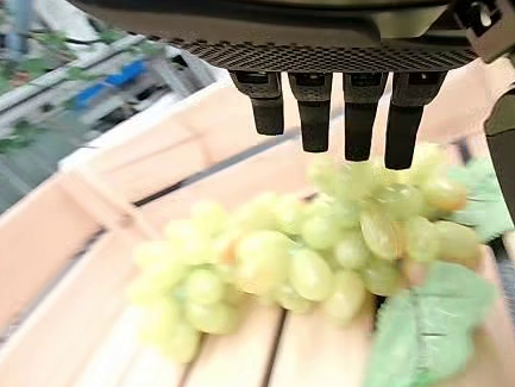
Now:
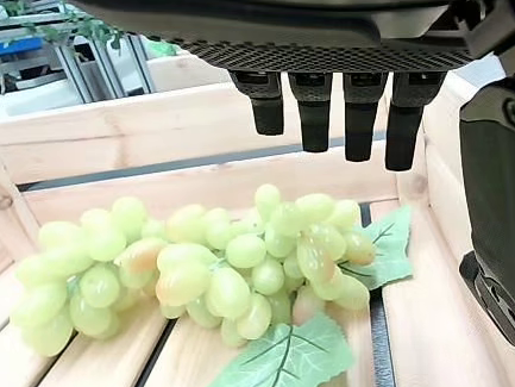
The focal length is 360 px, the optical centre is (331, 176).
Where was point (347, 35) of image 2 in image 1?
on the gripper
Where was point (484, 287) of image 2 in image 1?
on the gripper
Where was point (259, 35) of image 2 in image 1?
on the gripper
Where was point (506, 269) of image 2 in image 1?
on the gripper
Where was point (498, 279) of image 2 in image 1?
on the gripper
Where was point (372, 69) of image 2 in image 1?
on the gripper
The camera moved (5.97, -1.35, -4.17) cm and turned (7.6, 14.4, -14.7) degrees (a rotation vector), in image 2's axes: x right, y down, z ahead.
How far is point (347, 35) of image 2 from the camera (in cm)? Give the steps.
Match in image 1: it moves with the camera, so can't triangulate
Depth by eye ≈ 6.2 cm
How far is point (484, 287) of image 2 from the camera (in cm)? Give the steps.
Match in image 1: it moves with the camera, so can't triangulate
Depth by eye ≈ 10.0 cm
